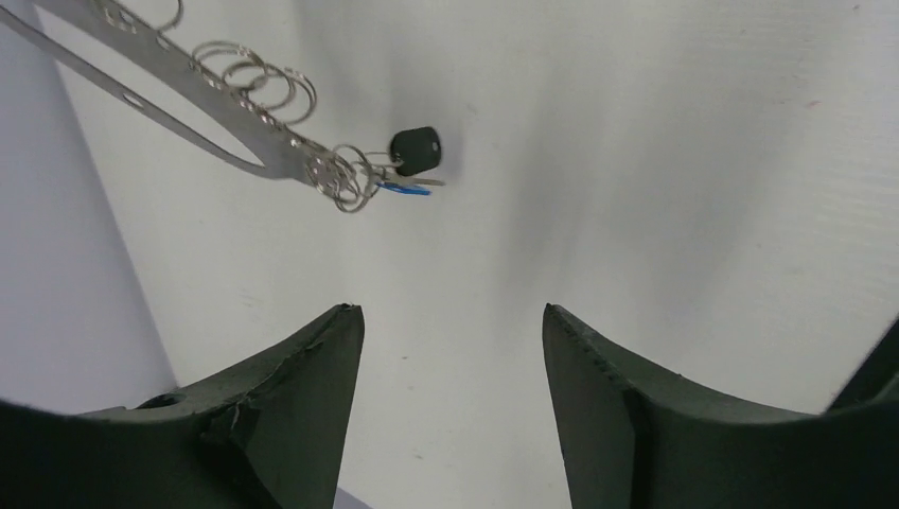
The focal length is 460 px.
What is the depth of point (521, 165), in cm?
26.8
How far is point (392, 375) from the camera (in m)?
0.435
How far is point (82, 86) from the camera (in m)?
0.467
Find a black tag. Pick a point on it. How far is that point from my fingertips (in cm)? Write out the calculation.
Where the fingertips would meet: at (450, 315), depth ≈ 14.9 cm
Black tag: at (417, 148), depth ≈ 29.6 cm
Forward = object depth - fingertip depth = 29.6 - 14.9 = 14.7 cm
Right of the fingertips ≈ -2.3 cm
Down from the fingertips ≈ -8.9 cm
Straight-line distance = √(forward² + right² + down²) = √(14.7² + (-2.3)² + (-8.9)²) = 17.3 cm
